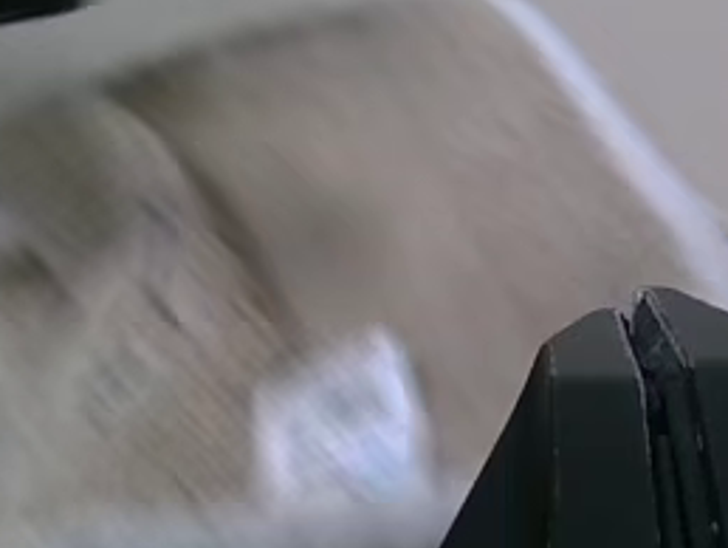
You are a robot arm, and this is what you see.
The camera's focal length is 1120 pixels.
How far is point [520, 439] from me, looking through this camera? Answer in a sentence.
=> Point [520, 439] sits about 0.074 m away.
So how far away from us is point [599, 546] in this picture? Tell me briefly.
=> 0.062 m.
distance from point [627, 495] to point [664, 433]? Answer in a sentence.
=> The distance is about 0.008 m.
Is point [633, 368] nearer than 0.1 m to the camera or not?
=> Yes.
Distance of point [591, 509] from the lens? Tell me briefly.
=> 0.064 m.
What's the range from the camera to point [664, 433]? Tell me briefly.
=> Roughly 0.071 m from the viewpoint.
What's the length of the vector from point [520, 439] to point [591, 509]? Tell me briefly.
=> Looks like 0.010 m.
